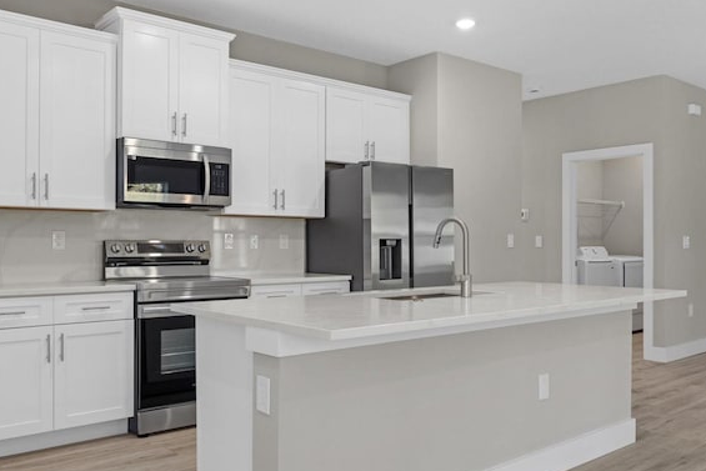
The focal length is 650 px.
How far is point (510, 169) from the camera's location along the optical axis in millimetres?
5877

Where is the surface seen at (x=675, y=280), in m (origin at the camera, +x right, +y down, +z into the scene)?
(3.09, 0.43, 6.19)

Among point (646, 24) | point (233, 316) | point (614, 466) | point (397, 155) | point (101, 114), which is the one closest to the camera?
point (233, 316)

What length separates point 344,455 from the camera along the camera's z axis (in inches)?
92.2

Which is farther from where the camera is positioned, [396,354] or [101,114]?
[101,114]

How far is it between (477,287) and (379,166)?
1.45 m

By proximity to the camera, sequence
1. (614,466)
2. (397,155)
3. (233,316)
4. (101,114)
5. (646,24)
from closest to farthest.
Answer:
(233,316)
(614,466)
(101,114)
(646,24)
(397,155)

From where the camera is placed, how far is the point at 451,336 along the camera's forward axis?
8.90 ft

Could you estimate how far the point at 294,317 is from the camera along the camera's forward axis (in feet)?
7.00

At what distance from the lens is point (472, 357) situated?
2813 millimetres

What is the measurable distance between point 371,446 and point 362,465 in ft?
0.24

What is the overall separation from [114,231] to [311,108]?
1687 mm

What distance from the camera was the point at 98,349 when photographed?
369 cm

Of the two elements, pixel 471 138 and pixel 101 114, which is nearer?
pixel 101 114

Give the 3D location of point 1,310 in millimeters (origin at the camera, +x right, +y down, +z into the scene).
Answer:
(-1802, 385, 3379)

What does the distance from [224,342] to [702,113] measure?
6.13 m

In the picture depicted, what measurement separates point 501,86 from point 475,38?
967 mm

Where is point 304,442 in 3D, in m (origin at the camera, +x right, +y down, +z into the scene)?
(-0.17, 0.71, 2.22)

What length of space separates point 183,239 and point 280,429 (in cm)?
263

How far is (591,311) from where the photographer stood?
3.34 metres

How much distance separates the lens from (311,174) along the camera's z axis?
494 cm

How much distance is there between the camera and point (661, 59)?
5558 millimetres
